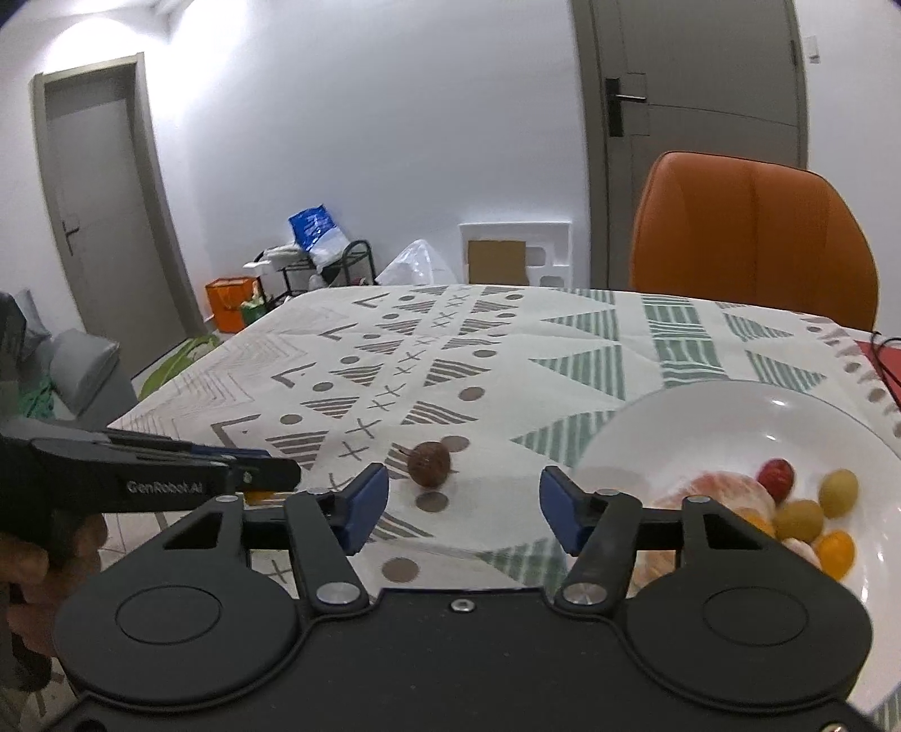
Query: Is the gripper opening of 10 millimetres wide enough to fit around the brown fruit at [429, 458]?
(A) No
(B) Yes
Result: A
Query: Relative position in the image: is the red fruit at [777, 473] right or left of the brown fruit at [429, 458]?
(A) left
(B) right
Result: B
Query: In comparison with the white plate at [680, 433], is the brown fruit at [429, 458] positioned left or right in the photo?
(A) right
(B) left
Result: B
